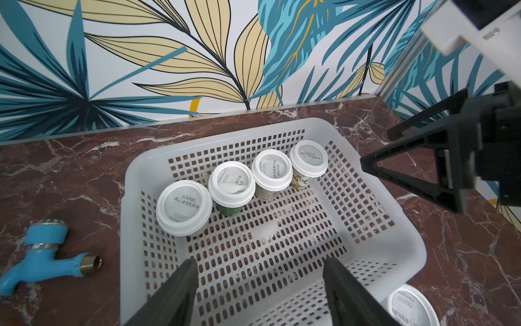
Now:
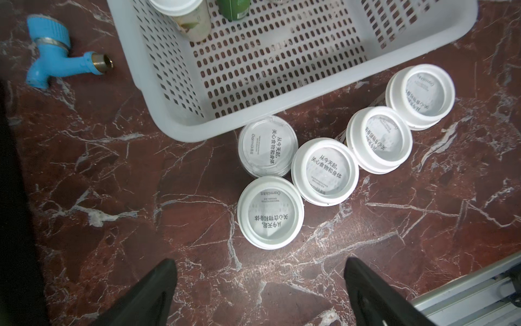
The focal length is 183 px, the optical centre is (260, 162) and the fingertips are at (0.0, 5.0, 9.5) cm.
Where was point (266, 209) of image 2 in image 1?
out of view
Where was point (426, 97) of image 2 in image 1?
[412, 315]
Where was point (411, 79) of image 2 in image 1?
[394, 297]
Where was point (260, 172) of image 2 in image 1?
out of view
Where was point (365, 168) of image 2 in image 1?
out of view
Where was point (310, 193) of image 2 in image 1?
out of view
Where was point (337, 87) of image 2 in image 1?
out of view
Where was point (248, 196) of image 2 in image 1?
out of view
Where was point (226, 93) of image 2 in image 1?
[216, 294]
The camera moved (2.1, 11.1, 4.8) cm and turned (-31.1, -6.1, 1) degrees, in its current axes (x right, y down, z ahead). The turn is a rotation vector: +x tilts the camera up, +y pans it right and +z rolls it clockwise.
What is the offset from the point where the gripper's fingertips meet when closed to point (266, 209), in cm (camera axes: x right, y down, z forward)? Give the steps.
In image 1: out of view, so can't triangulate
Depth ≈ 19.6 cm
Right of the camera ≈ 0.7 cm
Down from the camera ≈ 4.8 cm
Offset = (right, down, depth) - fingertips = (0.7, 4.8, 19.6) - (0.0, 5.0, 9.5) = (0.7, -0.2, 10.1) cm
Is that point where the fingertips would close? no
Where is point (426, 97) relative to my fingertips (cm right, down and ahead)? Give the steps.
In image 1: (412, 315)
Lens distortion: small, but non-square pixels can throw off triangulation
Depth ≈ 22.1 cm
Right of the camera ≈ 20.2 cm
Down from the camera ≈ -7.3 cm
Offset = (right, down, depth) - fingertips = (20.2, -7.3, 22.1) - (0.0, 5.0, 9.5) = (20.2, -12.3, 12.6) cm
Is that point where the fingertips would close? no
